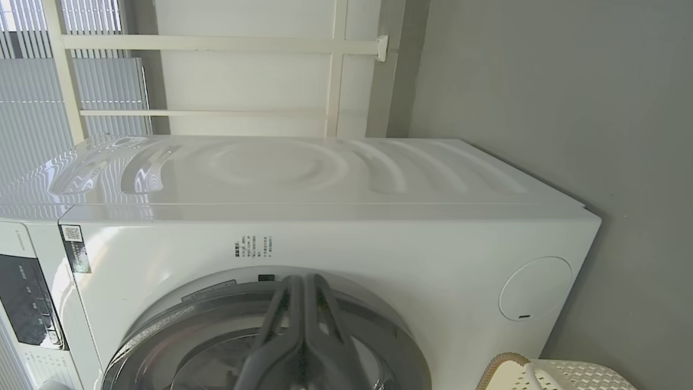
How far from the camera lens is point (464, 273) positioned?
1.595 feet

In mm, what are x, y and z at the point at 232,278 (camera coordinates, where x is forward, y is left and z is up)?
(406, 128, -95)

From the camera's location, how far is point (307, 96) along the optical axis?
1.134m

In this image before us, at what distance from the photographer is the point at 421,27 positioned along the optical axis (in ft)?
3.396

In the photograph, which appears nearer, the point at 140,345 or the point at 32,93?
the point at 140,345

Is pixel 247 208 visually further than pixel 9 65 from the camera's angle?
No

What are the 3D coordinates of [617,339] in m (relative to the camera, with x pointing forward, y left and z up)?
(0.491, -0.333, -0.179)

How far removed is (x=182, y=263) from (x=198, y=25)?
32.66 inches

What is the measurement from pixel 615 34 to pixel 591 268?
0.296 metres

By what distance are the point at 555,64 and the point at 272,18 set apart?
0.723 meters

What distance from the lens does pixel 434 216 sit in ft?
1.469

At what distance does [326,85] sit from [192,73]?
1.270 ft

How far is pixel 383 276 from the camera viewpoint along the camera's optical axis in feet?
1.524

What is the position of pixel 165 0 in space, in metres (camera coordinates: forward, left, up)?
(0.957, 0.475, 0.514)

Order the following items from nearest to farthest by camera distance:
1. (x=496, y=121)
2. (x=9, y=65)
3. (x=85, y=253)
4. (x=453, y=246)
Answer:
(x=85, y=253) → (x=453, y=246) → (x=496, y=121) → (x=9, y=65)

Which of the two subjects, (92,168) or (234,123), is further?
(234,123)

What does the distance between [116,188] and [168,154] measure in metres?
0.125

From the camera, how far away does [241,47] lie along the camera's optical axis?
3.322 ft

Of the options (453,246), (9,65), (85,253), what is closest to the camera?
(85,253)

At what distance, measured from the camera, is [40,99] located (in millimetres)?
969

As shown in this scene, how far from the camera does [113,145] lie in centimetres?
56.6

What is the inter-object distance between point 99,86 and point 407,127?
0.885 metres

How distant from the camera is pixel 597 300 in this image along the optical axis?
1.722 ft
